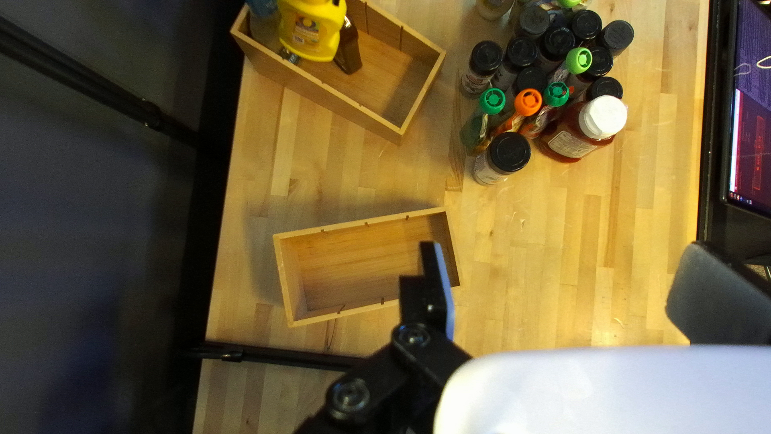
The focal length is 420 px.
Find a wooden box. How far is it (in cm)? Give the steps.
Position in the image: (343, 261)
Opposite edges: (280, 281), (453, 251)
Size in pixels = sqrt((453 - 280)^2 + (281 - 251)^2) = 176 px
Actual size ≈ 26.3 cm
Distance from the camera = focal length * actual size / size in pixels = 420 * 26.3 / 176 = 62.8 cm
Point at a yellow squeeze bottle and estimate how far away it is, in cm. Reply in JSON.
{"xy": [309, 36], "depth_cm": 50.6}
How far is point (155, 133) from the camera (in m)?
0.745
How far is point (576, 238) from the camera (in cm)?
67.9
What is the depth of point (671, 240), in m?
0.679
